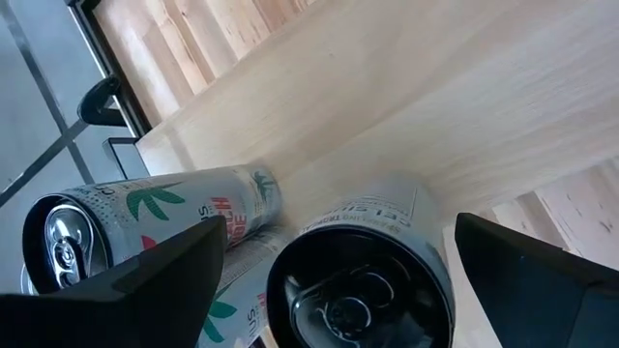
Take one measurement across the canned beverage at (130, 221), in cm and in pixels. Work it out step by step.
Real size ≈ 15.4 cm
Opposite edges: (24, 249), (276, 185)
Apparent size = sqrt((276 - 24)^2 + (249 - 185)^2) = 260 px
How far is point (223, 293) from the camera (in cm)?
16.0
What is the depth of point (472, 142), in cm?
21.2
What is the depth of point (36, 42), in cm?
181.9
